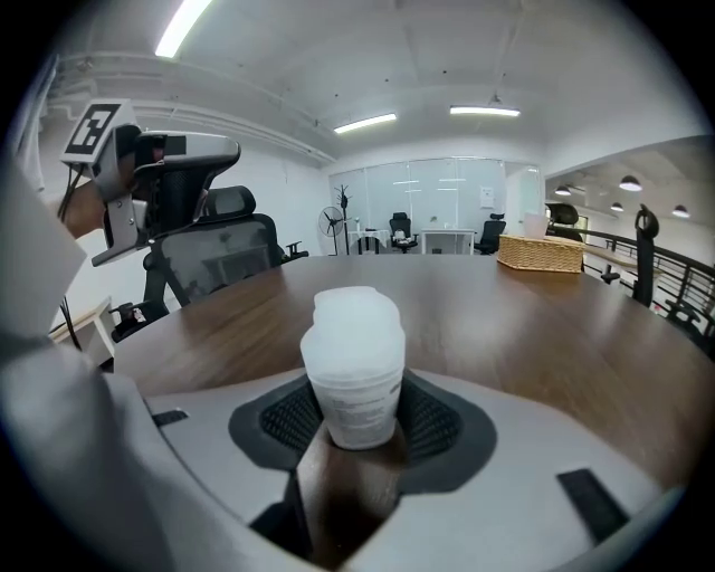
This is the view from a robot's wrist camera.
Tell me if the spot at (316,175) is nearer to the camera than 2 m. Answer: No.
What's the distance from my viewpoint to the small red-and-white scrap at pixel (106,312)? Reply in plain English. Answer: No small red-and-white scrap in view, so I can't say.
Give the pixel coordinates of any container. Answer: (355,375)
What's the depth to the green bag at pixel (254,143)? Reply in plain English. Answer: I can't see the green bag here.
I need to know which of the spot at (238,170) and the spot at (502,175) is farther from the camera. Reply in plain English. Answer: The spot at (502,175) is farther.
